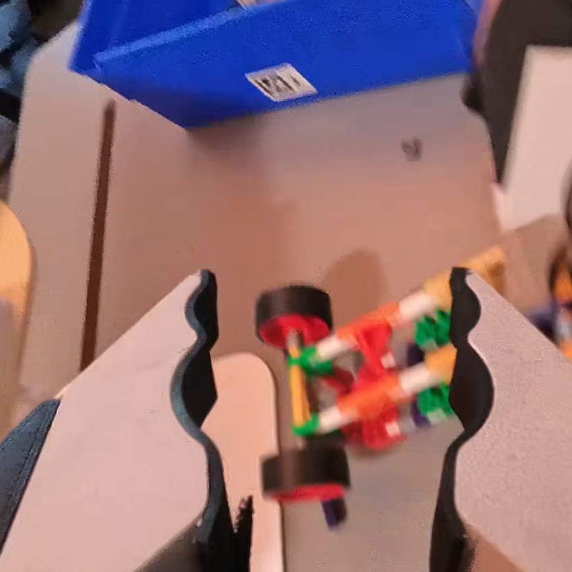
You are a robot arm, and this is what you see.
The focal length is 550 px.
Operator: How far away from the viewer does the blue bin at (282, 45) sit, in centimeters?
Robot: 35.3 cm
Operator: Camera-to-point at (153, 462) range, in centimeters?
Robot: 7.9 cm
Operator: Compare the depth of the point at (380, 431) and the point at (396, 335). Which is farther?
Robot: the point at (396, 335)
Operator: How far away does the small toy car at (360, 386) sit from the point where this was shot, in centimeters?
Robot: 24.0 cm
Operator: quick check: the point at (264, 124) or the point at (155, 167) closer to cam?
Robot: the point at (264, 124)
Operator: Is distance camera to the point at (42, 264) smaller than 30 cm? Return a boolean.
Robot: false
